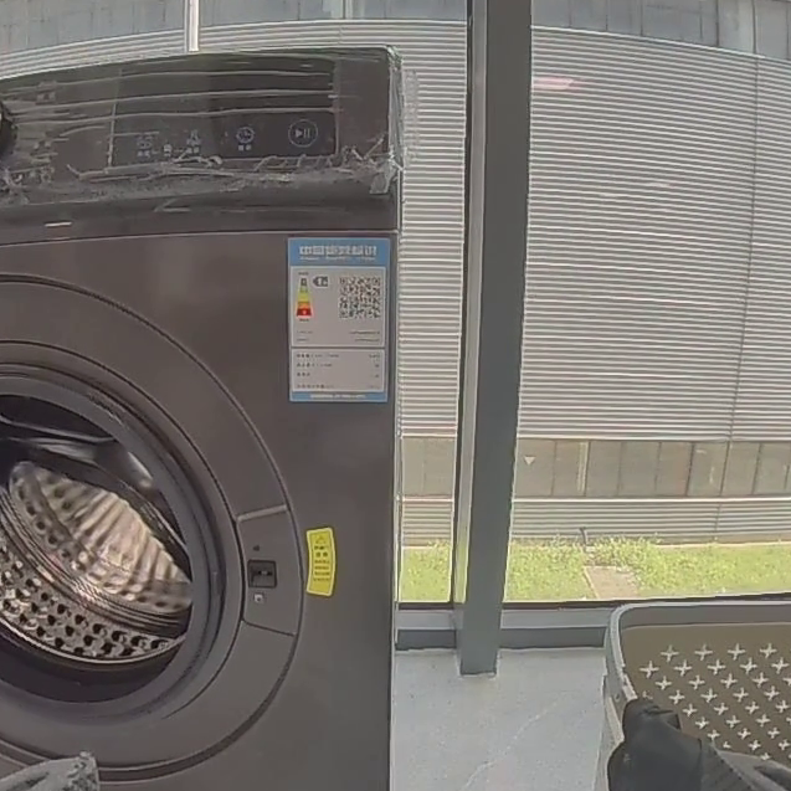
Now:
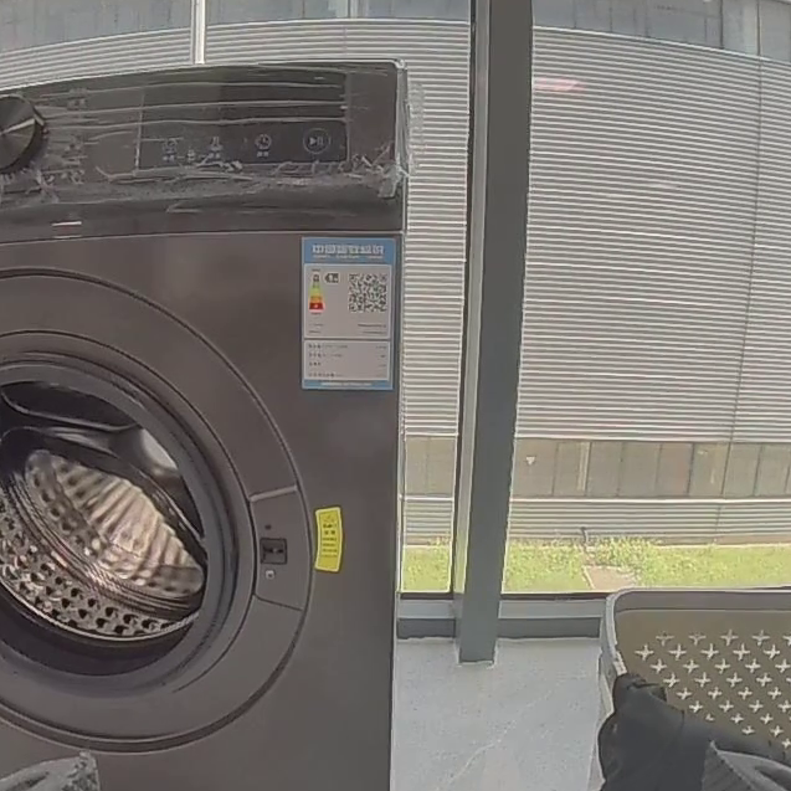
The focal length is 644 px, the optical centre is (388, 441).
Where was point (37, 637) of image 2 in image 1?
[20, 661]
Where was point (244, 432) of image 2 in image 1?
[229, 446]
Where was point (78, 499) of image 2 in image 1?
[65, 512]
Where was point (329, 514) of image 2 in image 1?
[321, 535]
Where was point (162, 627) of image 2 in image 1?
[151, 646]
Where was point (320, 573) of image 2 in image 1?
[312, 597]
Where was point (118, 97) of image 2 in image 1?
[94, 91]
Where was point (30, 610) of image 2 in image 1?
[11, 632]
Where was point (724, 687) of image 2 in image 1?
[731, 702]
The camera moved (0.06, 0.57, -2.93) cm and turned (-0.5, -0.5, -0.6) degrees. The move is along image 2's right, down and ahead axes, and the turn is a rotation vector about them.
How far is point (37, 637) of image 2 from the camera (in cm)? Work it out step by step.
Same point in image 1: (20, 661)
Lens distortion: too large to triangulate
Depth by eye ≈ 59.3 cm
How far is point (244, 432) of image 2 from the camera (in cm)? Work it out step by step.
Same point in image 1: (229, 446)
Lens distortion: small
With the camera's turn undone = (229, 446) rotated by (0.5, 0.5, 0.6) degrees = (235, 439)
Parallax in x = 235 − 244 = -9 px, too small to triangulate
Depth by eye ≈ 48.8 cm
